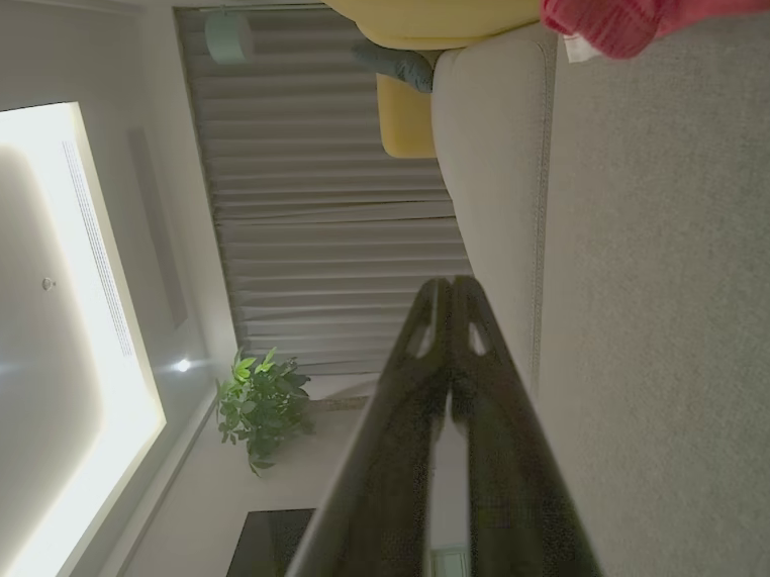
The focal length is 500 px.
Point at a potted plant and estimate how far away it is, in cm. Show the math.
Position in the image: (263, 405)
Edges: (222, 437), (297, 370)
Size in pixels = √((297 - 222)² + (437 - 370)²) = 101 px
Physical size ≈ 70.6 cm
Distance = focal length × physical size / size in pixels = 500 × 70.6 / 101 = 349.5 cm
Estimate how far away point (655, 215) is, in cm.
21.8
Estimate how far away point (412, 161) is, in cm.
389.2
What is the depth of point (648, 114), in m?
0.221
